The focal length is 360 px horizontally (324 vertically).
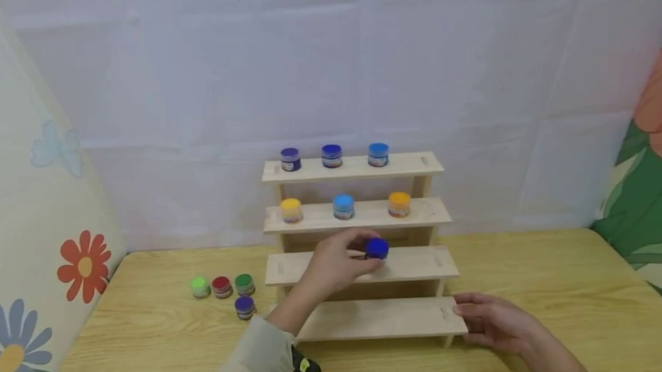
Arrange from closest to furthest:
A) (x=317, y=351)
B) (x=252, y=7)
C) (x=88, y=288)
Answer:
1. (x=252, y=7)
2. (x=317, y=351)
3. (x=88, y=288)

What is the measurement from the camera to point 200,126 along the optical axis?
0.591m

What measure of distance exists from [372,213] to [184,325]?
391mm

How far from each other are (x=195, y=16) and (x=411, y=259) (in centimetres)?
51.3

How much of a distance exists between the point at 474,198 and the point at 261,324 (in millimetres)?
502

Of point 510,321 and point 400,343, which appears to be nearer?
point 510,321

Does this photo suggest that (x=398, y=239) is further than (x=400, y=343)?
Yes

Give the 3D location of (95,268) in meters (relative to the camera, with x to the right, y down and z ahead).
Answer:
(-0.455, 0.175, 0.661)

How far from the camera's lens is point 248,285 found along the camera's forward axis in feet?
2.137

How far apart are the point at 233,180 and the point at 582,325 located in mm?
642

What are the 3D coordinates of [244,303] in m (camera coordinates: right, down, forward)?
(-0.151, 0.224, 0.609)

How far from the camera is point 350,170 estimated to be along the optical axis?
60.9 centimetres

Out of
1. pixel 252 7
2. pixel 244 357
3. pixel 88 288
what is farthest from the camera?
pixel 88 288

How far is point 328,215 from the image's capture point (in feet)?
1.962

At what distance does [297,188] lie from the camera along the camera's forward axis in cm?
69.7

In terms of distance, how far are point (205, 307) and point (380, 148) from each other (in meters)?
0.445

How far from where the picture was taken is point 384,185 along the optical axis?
710 mm

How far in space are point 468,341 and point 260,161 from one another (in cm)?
46.0

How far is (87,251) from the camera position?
2.091 ft

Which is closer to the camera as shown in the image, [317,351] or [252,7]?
[252,7]

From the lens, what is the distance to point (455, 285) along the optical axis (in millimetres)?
664

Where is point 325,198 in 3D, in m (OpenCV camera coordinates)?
(-0.012, 0.027, 0.698)

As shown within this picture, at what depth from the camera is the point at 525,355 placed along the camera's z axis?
1.653 feet
